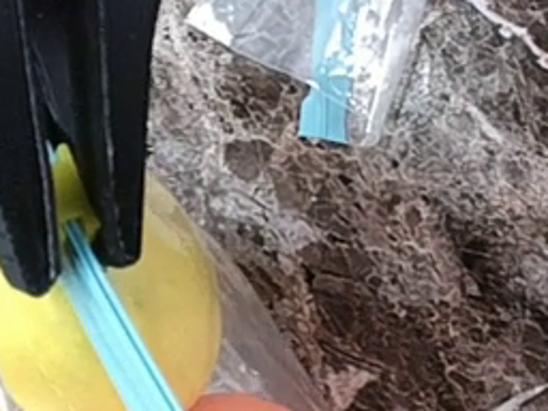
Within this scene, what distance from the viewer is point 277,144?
0.829ft

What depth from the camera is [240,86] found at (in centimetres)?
26.2

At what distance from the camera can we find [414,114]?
0.244 metres

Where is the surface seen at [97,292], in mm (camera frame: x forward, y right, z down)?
(101, -25, 12)

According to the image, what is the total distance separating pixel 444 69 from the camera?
0.246 metres

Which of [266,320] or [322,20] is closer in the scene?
[266,320]

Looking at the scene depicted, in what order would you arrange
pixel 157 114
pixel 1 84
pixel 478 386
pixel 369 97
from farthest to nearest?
pixel 157 114 → pixel 369 97 → pixel 478 386 → pixel 1 84

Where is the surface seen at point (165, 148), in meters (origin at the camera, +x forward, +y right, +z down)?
(0.262, -0.039, -0.020)

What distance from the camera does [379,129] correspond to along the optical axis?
0.244 metres

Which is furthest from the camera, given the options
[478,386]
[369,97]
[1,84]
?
[369,97]

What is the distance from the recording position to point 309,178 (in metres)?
0.247

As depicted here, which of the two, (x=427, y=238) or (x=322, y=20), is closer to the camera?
(x=427, y=238)

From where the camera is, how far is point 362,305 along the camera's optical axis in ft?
0.761

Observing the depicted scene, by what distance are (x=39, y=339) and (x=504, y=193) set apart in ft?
0.538

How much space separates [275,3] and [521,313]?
14.0 cm

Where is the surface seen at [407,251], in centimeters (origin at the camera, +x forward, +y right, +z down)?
(23.3, 4.3, 1.5)

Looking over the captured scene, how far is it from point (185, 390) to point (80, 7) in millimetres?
75

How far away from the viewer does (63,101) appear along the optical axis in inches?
4.07

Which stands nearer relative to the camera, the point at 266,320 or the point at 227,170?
the point at 266,320

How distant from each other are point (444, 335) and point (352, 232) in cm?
4.5

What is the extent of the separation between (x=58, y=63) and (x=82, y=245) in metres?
0.027

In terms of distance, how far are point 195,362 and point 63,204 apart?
0.048m

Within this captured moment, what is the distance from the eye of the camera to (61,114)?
0.339 ft
